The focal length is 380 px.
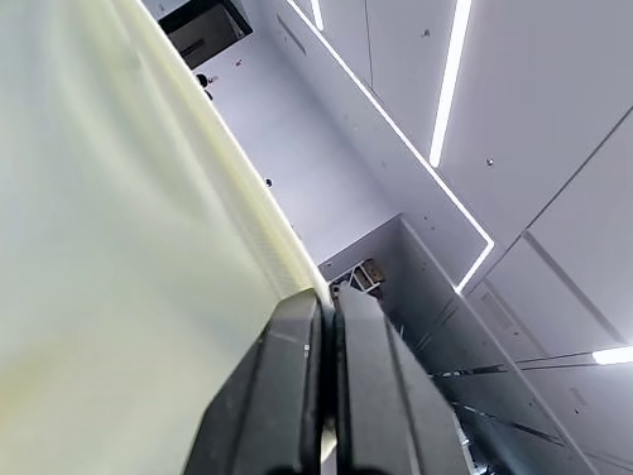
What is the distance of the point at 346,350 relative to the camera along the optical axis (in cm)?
6.8

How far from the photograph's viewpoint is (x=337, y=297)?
0.08m

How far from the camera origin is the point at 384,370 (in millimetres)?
64

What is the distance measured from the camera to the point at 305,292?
0.09 metres

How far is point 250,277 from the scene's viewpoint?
0.11 meters

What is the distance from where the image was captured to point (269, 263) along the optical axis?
0.328 feet
